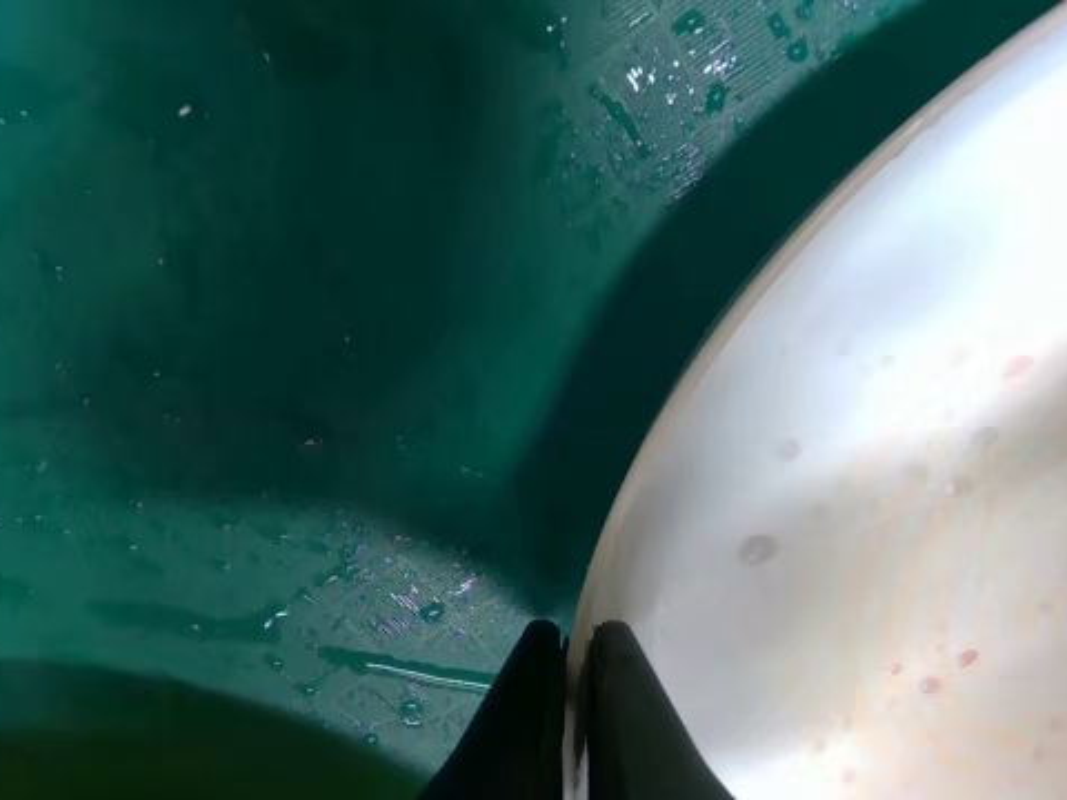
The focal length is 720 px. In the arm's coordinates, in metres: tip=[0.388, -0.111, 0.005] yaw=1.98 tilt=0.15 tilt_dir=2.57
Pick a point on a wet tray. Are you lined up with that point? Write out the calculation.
Wet tray: at (194, 334)
Spot straight below the gripper: (561, 610)
Offset right in the picture ≈ -0.044 m
Offset up in the picture ≈ 0.043 m
Picture right, in the arm's axes = (cos(yaw), sin(yaw)) = (cos(1.98), sin(1.98)) = (-0.398, 0.917)
Picture up, in the arm's axes = (-sin(yaw), cos(yaw)) = (-0.917, -0.398)
Move = offset right × picture right + offset up × picture up = -0.044 × (-0.398, 0.917) + 0.043 × (-0.917, -0.398) = (-0.022, -0.057) m
Target = tip + move = (0.388, -0.111) + (-0.022, -0.057) = (0.366, -0.168) m
Length of the move = √((-0.022)² + (-0.057)²) = 0.061 m
Lined up (within 0.02 m)? 0.061 ≥ 0.02, so no
